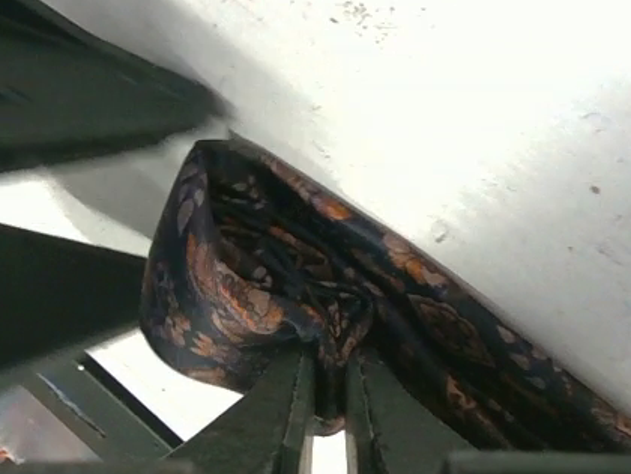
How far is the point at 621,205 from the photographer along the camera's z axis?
0.095m

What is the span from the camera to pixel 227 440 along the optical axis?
0.085 m

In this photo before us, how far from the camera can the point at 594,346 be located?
0.114 meters

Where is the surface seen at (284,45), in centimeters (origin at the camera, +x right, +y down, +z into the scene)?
(-0.5, -3.5, 12.1)

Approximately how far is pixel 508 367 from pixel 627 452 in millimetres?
26

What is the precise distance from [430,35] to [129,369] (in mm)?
236

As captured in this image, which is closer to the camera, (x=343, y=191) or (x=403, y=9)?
(x=403, y=9)

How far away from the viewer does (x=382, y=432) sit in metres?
0.088

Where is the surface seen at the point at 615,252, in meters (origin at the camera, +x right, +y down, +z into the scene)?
(0.047, 0.002, 0.100)

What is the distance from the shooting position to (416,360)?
0.128 m

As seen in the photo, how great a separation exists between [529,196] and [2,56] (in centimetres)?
10.0

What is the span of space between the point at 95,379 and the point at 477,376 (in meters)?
0.274

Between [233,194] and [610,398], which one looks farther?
[233,194]

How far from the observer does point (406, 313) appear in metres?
0.129

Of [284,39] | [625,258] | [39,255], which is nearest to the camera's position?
[625,258]

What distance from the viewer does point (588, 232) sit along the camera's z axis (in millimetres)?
101

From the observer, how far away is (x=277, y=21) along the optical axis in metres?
0.118

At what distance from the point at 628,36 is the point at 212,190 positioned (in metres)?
0.085

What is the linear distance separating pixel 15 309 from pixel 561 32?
15.1 cm

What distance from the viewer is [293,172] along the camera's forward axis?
13.7 centimetres

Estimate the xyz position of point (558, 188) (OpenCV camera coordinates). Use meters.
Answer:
(0.038, -0.007, 0.100)

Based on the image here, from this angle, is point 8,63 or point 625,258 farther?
point 8,63

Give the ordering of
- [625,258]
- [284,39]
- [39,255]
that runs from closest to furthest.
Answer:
[625,258] → [284,39] → [39,255]
